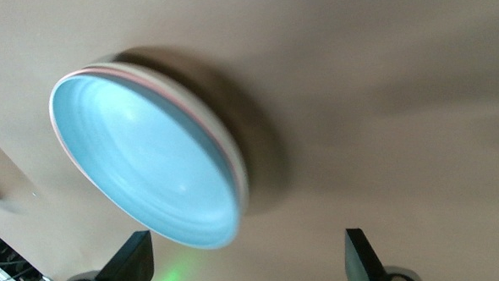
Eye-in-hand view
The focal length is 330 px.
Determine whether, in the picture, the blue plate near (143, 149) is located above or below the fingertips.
above
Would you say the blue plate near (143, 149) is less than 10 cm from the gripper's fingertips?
no
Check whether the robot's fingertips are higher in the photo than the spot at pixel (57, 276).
yes
